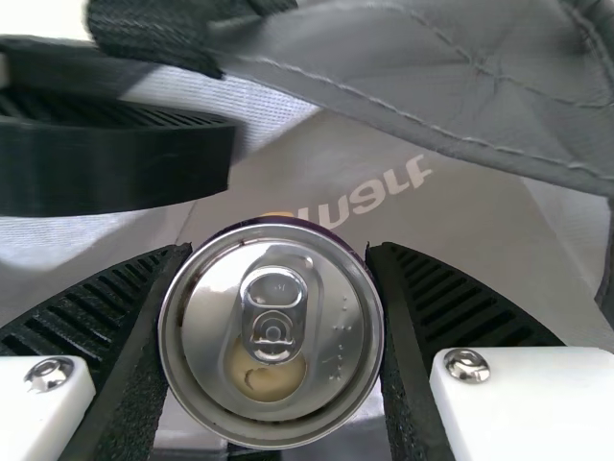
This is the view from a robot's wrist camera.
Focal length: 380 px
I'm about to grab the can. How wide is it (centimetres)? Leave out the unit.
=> 5.5
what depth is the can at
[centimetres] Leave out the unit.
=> 8.9
